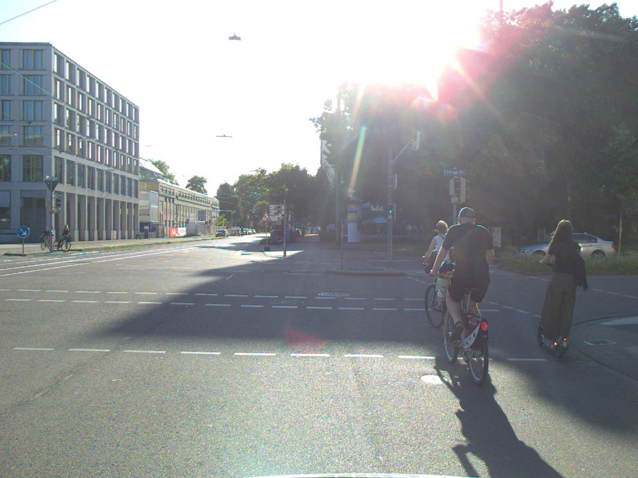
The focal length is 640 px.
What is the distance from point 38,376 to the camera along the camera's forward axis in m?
6.71

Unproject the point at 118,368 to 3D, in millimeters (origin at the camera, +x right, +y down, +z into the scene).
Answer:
(-2224, 1368, 7218)

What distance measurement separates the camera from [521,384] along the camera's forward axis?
22.0ft

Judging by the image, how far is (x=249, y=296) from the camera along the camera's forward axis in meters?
14.8

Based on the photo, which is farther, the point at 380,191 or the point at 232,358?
the point at 380,191

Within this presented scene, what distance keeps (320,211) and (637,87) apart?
35967 millimetres

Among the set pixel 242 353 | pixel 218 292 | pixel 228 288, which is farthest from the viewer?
pixel 228 288

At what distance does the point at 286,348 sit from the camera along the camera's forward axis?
849 centimetres

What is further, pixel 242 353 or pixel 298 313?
pixel 298 313

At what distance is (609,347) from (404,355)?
294 centimetres

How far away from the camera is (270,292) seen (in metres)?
15.9

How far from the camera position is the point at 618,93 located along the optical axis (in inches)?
1557

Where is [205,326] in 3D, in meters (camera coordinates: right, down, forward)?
(-1.79, 1.33, 10.27)

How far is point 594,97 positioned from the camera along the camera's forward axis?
40335mm

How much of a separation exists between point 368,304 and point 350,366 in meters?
6.16

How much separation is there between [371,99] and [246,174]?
110 ft

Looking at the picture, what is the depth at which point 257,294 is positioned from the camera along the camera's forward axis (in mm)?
15259

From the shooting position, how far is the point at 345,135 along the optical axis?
45263 mm

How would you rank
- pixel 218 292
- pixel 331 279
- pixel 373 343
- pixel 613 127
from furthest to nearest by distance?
pixel 613 127 > pixel 331 279 > pixel 218 292 > pixel 373 343

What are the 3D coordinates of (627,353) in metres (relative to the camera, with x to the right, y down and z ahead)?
(4.04, 1.43, 8.34)

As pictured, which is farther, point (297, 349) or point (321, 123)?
point (321, 123)

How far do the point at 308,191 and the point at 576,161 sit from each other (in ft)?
124

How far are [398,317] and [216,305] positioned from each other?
3806 millimetres
